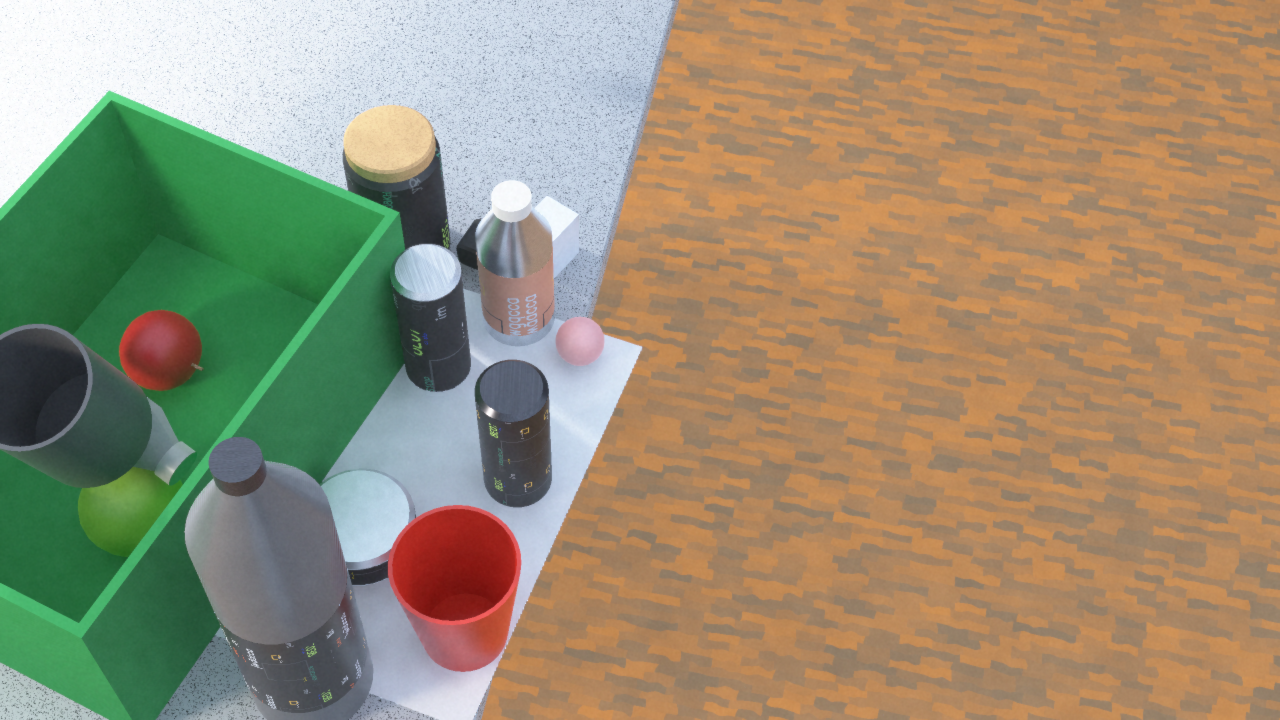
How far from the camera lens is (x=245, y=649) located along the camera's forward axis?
3.470 feet

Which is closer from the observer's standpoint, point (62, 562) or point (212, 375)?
point (62, 562)

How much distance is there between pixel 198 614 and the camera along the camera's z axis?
1.169 m

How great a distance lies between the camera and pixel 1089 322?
2460mm

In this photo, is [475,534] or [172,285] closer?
[475,534]

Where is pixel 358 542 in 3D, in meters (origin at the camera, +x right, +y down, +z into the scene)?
(-0.207, 0.134, 1.215)

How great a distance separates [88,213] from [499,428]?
15.49 inches

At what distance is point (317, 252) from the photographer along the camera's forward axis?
1.304 metres

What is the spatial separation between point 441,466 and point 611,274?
1217 mm

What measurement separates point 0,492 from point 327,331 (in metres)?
0.306

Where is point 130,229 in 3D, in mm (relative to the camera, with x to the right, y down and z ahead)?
(-421, -108, 1366)

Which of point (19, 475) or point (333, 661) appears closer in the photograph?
point (333, 661)

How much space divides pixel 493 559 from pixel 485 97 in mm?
506

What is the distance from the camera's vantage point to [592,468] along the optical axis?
230.0 centimetres

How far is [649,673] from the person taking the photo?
2133 mm

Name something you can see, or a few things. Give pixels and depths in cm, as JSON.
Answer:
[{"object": "ball", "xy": [580, 341], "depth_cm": 131.8}, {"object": "can", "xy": [514, 432], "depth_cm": 117.7}]

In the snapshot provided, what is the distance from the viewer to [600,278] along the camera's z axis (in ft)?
4.649

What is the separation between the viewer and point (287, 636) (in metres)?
1.034
